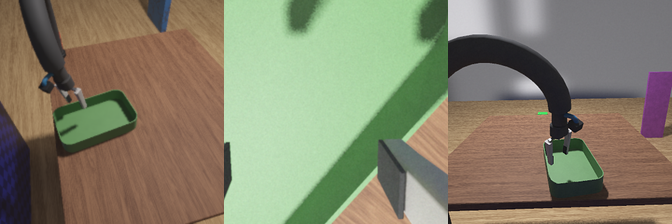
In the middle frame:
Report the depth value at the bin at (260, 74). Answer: Roughly 23.3 centimeters from the viewpoint.
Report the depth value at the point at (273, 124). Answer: Roughly 24.6 centimeters from the viewpoint.
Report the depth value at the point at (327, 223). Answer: Roughly 21.2 centimeters from the viewpoint.
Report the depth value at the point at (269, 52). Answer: Roughly 22.7 centimeters from the viewpoint.
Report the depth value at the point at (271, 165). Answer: Roughly 25.9 centimeters from the viewpoint.
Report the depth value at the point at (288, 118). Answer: Roughly 24.4 centimeters from the viewpoint.
